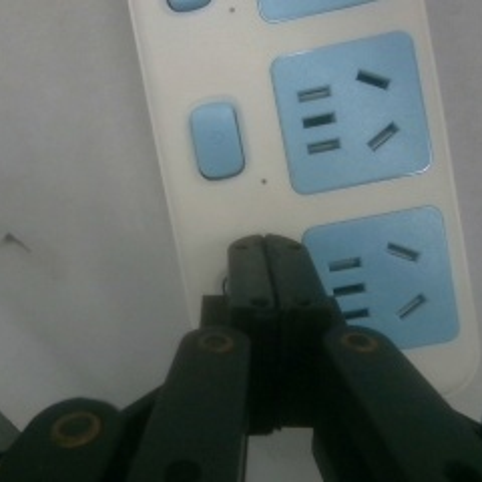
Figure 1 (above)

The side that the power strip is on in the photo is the right.
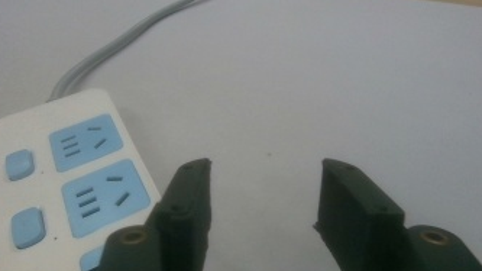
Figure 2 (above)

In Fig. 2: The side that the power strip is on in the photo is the left.
